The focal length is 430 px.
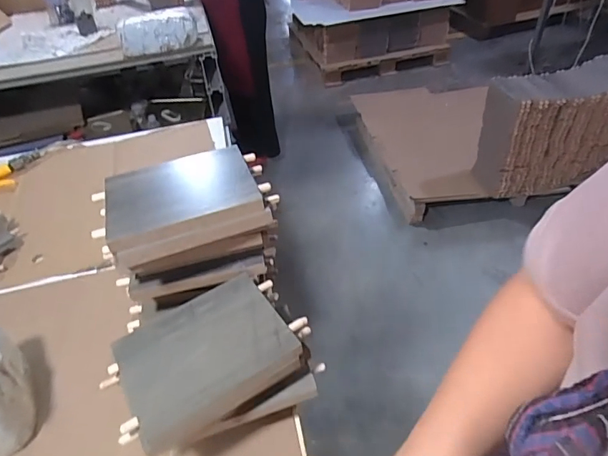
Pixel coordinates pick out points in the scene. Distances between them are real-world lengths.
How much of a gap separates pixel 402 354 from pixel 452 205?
2.913 feet

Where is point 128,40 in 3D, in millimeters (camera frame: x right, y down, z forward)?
(-603, -643, 1475)

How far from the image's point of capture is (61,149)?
3.470 ft

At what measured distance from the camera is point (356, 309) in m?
1.672

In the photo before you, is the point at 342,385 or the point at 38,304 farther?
the point at 342,385

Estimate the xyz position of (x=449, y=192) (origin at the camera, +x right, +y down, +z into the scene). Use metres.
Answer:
(0.691, -0.165, 2.042)

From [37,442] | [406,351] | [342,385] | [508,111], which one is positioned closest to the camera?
[37,442]

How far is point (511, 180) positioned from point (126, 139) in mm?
1704

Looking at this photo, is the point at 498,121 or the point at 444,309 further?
the point at 498,121

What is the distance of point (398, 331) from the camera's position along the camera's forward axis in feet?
5.218

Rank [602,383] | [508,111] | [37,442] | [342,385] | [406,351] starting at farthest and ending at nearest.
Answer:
[508,111]
[406,351]
[342,385]
[37,442]
[602,383]

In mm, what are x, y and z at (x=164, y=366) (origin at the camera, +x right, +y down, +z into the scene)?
(-130, 130, 402)

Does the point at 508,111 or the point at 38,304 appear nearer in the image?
the point at 38,304

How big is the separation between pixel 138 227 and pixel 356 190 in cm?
191.6

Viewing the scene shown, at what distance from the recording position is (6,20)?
2.031 meters

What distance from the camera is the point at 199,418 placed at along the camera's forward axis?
381mm

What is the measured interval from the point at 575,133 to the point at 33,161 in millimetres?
2000

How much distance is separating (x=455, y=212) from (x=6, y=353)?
191.8cm

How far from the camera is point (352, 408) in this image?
1.262 meters

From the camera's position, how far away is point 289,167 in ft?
7.714

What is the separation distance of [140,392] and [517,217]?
2.055 meters

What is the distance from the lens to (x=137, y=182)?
477 mm

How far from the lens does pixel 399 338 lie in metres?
1.570
